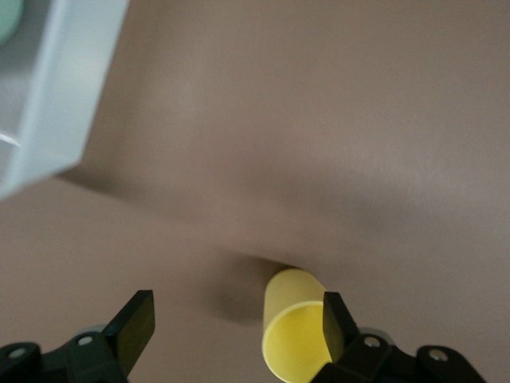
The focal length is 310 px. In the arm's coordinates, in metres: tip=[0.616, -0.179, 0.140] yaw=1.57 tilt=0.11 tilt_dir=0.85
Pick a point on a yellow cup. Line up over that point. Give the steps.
Yellow cup: pixel (295, 349)
Where the gripper would land: (235, 236)
Error right in the picture ~ 0.050 m
Error up in the picture ~ -0.093 m
Picture right, in the arm's axes = (cos(yaw), sin(yaw)) = (cos(1.57), sin(1.57)) = (0.001, 1.000)
Picture up, in the arm's axes = (-sin(yaw), cos(yaw)) = (-1.000, 0.001)
Move = error right * picture right + error up * picture up = 0.050 * (0.001, 1.000) + (-0.093) * (-1.000, 0.001) = (0.093, 0.050) m
Target = tip + move = (0.616, -0.179) + (0.093, 0.050) = (0.709, -0.129) m
Length of the move = sqrt(0.093**2 + 0.050**2) = 0.106 m
Lined up to begin with (within 0.02 m)? 0.106 >= 0.02, so no
